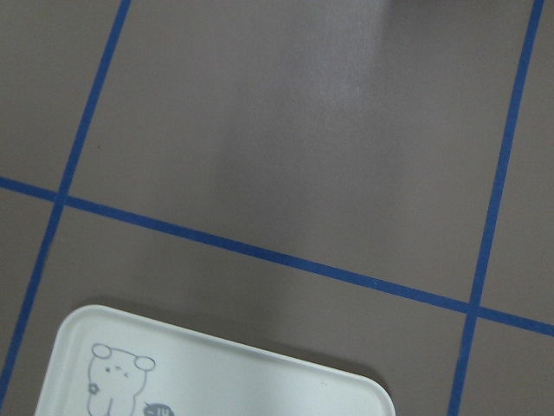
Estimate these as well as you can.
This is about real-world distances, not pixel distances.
The distance of the spot at [524, 349] from the spot at [513, 111] is about 0.227m.
The z-distance from the camera to the spot at [1, 318] is 0.374m.
Seen from the camera, the spot at [76, 293] lies at a depth of 0.376m.
The distance from the camera to the spot at [236, 193] is 0.385m.
The distance of the spot at [76, 293] from the spot at [1, 318] is about 0.075m.
